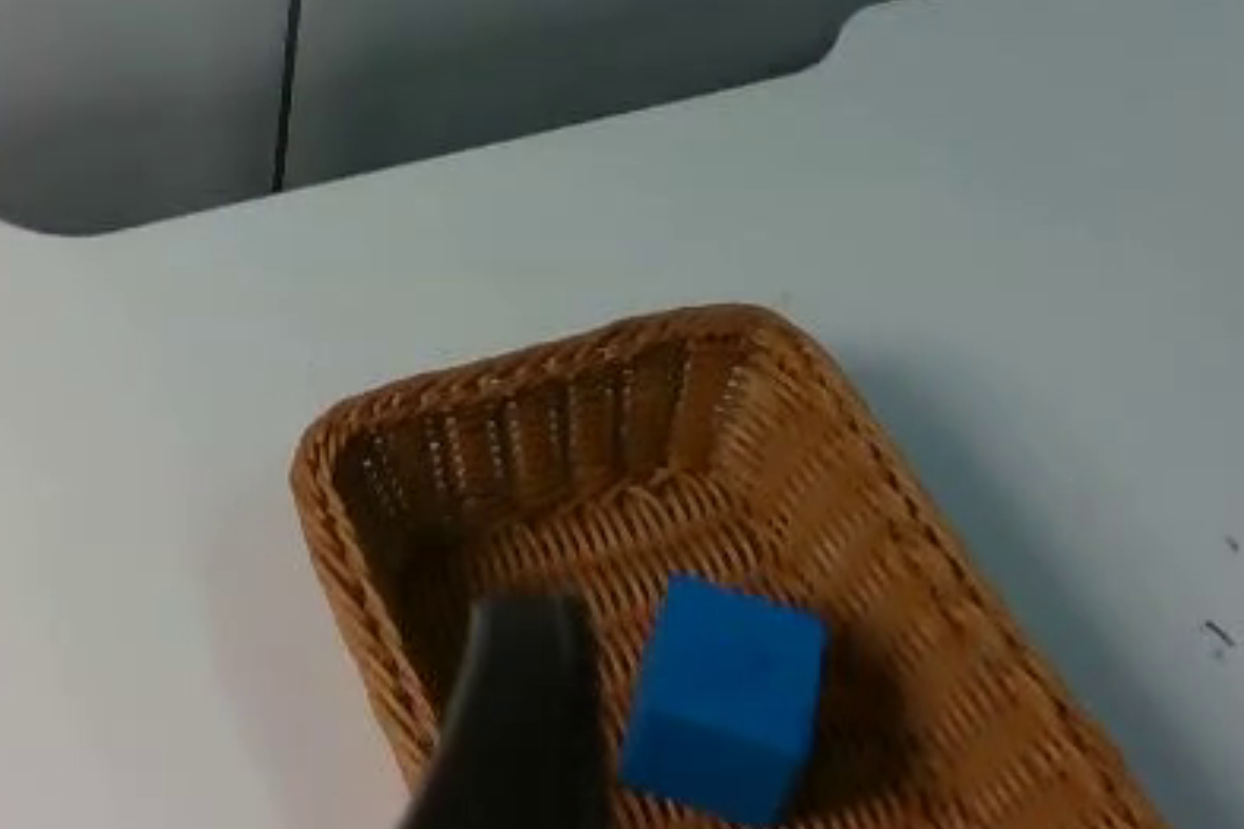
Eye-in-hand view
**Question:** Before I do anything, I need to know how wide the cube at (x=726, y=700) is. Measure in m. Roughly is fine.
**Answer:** 0.05 m

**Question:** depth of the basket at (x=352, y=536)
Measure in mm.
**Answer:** 595 mm

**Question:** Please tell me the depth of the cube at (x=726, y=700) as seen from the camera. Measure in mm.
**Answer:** 572 mm

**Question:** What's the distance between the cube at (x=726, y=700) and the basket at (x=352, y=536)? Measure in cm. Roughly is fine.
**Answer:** 12 cm

